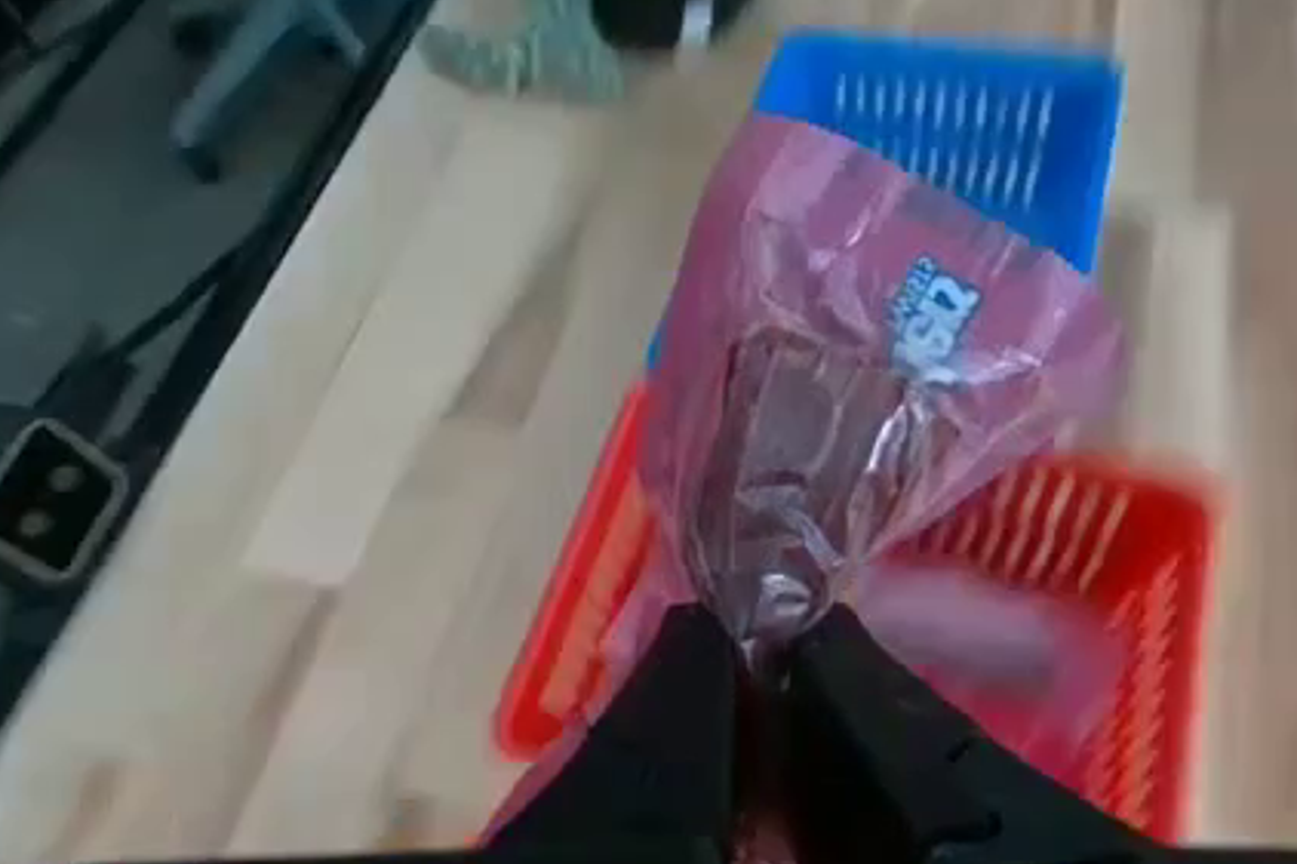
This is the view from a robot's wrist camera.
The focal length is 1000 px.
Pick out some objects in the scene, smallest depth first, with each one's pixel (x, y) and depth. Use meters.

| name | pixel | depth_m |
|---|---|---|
| red plastic basket | [1129, 545] | 0.259 |
| blue plastic basket | [1024, 136] | 0.345 |

